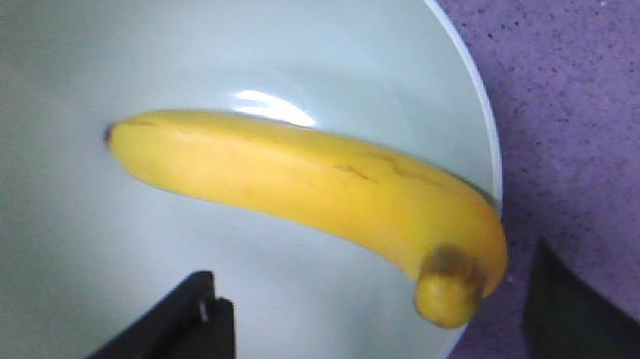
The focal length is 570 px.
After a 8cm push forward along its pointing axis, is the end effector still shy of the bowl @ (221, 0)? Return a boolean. true
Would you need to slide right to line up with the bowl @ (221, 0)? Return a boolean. false
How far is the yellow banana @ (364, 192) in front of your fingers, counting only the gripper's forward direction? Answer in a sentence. Projected onto the approach axis, the distance from the fingertips to the yellow banana @ (364, 192) comes to 9.9cm.
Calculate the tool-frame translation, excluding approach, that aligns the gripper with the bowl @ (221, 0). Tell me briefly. Move 6.6cm to the left and 4.6cm up.
